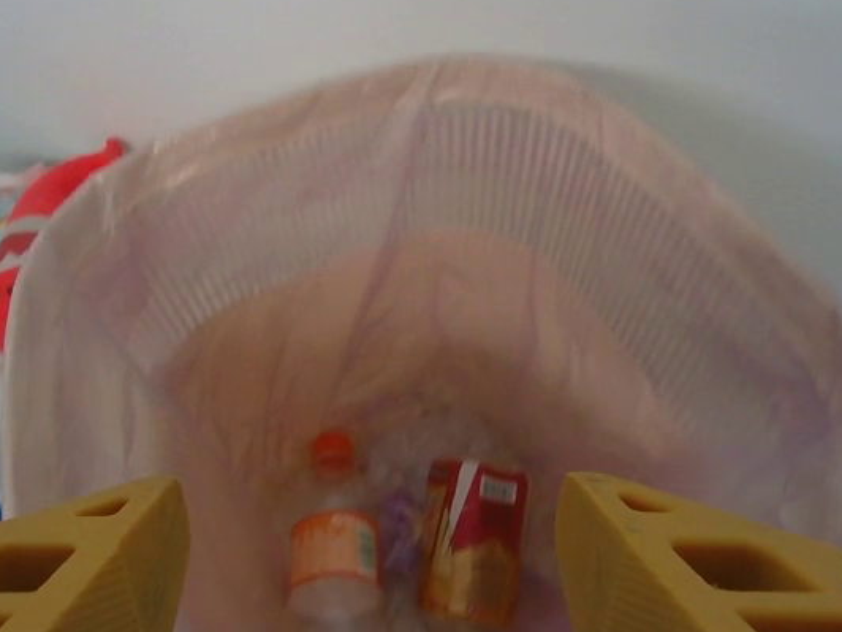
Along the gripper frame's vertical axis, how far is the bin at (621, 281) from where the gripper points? 2.1 inches down
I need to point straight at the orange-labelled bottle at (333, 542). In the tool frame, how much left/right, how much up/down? 0.9 inches to the left and 9.1 inches down
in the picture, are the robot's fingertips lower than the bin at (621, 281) yes
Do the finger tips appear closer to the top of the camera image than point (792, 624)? yes
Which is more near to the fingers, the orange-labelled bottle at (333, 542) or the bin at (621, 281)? the bin
